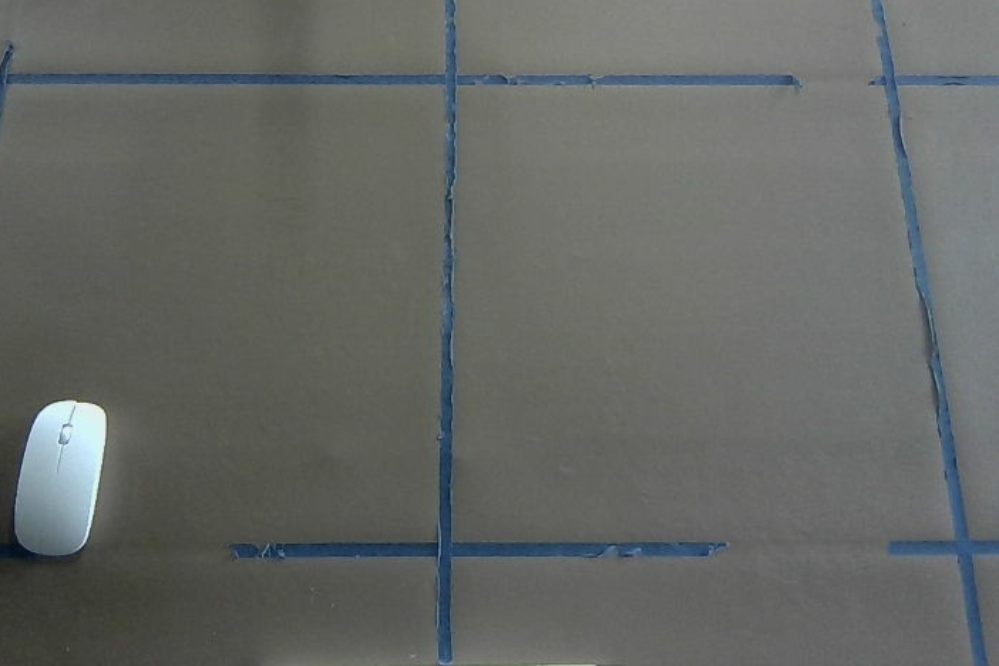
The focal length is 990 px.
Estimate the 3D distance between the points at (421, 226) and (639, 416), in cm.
24.0
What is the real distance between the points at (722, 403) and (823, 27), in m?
0.373
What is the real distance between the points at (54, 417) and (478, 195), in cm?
38.5
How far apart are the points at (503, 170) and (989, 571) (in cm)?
49.6
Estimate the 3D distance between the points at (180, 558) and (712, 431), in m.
0.426
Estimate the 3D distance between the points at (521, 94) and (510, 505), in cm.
35.7
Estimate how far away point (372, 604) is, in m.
0.740
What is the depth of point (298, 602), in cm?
74.4
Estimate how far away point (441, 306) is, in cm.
82.4
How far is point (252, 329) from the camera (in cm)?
82.0
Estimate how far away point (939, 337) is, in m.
0.820
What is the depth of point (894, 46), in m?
0.914
